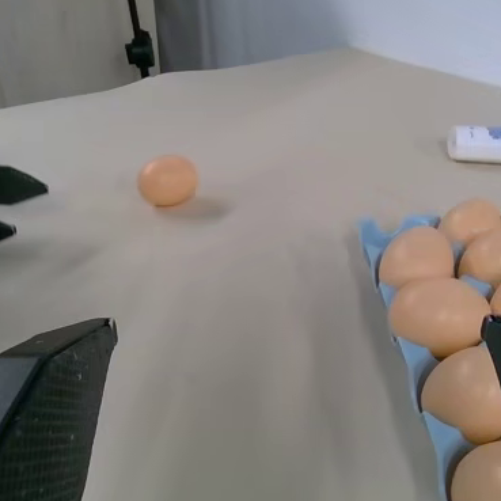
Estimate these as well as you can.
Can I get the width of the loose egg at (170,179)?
It measures about 1.9 inches.

